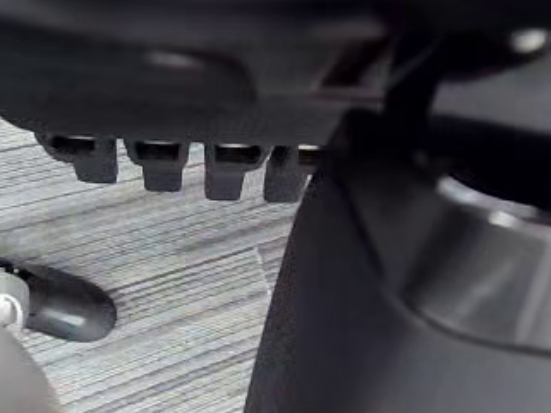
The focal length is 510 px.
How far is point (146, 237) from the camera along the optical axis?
563 millimetres

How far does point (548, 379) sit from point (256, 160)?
3.05 inches

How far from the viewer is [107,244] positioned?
1.781 ft

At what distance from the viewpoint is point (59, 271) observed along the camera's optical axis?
1.674ft

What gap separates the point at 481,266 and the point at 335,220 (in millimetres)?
15

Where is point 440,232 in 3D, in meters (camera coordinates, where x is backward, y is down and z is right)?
(-0.044, 0.002, 0.013)

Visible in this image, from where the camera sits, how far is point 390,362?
4.5cm

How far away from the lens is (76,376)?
1.639ft

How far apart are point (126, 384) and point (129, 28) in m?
0.537

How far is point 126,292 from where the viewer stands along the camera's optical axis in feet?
1.771

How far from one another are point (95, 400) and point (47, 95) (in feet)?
1.700

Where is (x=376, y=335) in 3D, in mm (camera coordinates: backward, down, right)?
(-46, 12, 9)

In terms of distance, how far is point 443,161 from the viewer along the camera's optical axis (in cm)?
5.1

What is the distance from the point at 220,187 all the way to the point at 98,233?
0.447 meters

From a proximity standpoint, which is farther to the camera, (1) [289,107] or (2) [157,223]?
(2) [157,223]

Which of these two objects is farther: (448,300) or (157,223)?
(157,223)

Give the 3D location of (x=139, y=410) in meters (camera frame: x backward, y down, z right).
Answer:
(-0.518, 0.220, -0.145)

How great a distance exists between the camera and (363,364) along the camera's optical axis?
4.7 centimetres

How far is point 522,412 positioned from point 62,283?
20.13 inches

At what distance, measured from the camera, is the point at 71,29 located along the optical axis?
0.148 feet

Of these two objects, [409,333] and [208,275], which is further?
[208,275]
